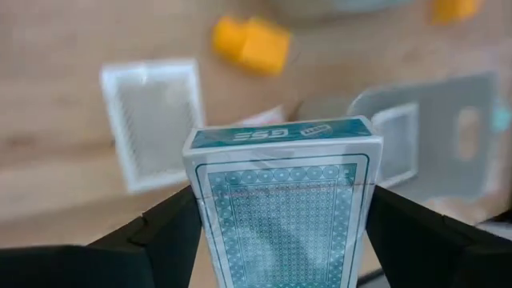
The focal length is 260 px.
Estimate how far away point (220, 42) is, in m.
0.197
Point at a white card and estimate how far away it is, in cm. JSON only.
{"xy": [152, 124], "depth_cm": 19.1}
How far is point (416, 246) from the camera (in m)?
0.071
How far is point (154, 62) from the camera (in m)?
0.200
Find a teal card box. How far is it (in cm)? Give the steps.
Location: (285, 209)
Opposite edges: (200, 212), (369, 201)
Apparent size = √((369 − 200)² + (212 − 201)²) = 169 px
Actual size ≈ 6.0 cm
Distance from the camera = focal length × actual size / apparent size = 260 × 6.0 / 169 = 9.2 cm
